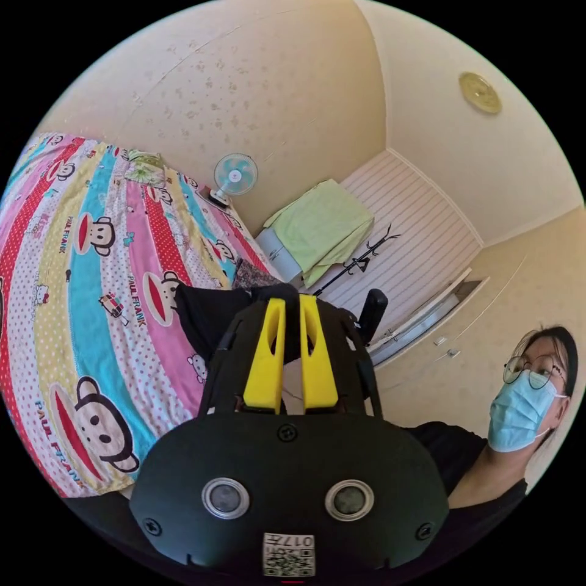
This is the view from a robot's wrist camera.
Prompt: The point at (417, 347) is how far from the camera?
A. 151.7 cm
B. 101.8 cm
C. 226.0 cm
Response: A

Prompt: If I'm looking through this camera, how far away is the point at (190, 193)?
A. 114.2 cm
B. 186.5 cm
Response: A

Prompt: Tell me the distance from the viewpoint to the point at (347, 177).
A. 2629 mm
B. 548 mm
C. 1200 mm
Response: A

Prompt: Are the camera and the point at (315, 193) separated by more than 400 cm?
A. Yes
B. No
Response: B

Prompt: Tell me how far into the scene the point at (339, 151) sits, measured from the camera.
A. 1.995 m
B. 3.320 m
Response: A

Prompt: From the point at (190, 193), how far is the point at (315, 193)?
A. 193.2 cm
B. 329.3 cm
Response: A

